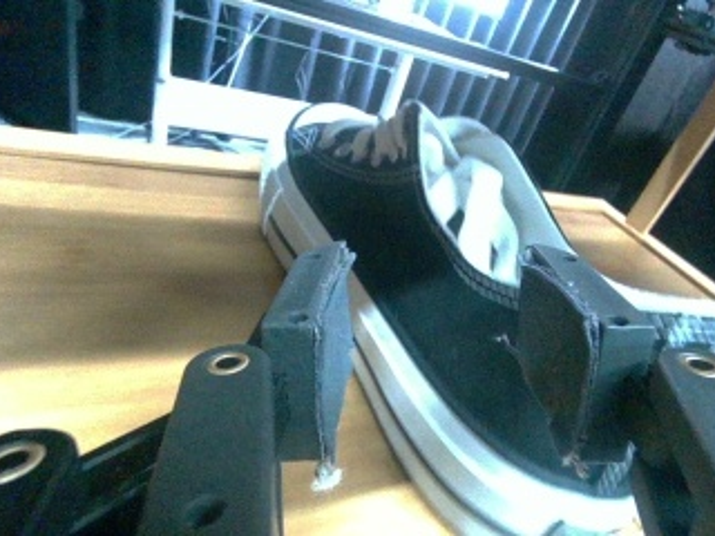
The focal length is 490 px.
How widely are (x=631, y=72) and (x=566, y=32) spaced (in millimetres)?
447

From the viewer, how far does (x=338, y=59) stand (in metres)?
1.902

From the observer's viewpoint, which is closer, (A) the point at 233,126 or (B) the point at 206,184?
(B) the point at 206,184

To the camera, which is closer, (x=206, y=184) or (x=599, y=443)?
(x=599, y=443)

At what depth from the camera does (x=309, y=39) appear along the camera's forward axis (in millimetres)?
1854

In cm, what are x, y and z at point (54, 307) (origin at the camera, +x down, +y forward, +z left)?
(1.3, 16.9, 10.1)

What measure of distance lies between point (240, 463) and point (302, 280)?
1.60 inches

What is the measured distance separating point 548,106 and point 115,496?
166.5 cm

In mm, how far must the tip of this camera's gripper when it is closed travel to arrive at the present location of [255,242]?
134

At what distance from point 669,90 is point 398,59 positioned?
94.1cm

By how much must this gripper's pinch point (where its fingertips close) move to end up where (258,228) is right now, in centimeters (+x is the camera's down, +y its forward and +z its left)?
(-2.1, 12.6, 6.5)

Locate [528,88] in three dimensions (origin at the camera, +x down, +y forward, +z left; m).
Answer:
(-0.635, 1.668, -0.603)

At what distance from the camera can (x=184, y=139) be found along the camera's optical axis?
6.639 feet

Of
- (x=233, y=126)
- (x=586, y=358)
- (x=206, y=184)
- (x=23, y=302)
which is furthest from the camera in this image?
(x=233, y=126)

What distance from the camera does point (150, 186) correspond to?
0.240 m

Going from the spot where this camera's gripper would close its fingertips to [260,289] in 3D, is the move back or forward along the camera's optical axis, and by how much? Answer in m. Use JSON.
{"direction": "forward", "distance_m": 0.092}

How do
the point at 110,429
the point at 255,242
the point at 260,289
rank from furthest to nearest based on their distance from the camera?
the point at 255,242
the point at 260,289
the point at 110,429

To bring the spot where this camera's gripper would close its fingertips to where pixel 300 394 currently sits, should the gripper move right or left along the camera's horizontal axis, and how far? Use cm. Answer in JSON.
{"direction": "left", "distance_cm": 2.7}

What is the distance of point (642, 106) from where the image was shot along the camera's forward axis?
135.5 cm

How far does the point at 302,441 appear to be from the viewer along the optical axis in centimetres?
7.9

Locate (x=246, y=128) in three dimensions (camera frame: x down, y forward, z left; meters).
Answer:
(-0.530, 1.873, 0.416)

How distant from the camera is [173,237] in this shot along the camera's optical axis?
0.701ft

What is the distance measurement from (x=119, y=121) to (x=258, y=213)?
6.344 feet

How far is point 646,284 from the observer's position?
31.5 centimetres

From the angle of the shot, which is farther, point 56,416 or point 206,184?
point 206,184

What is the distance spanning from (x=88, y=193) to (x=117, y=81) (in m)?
1.891

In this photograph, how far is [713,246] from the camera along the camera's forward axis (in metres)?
1.178
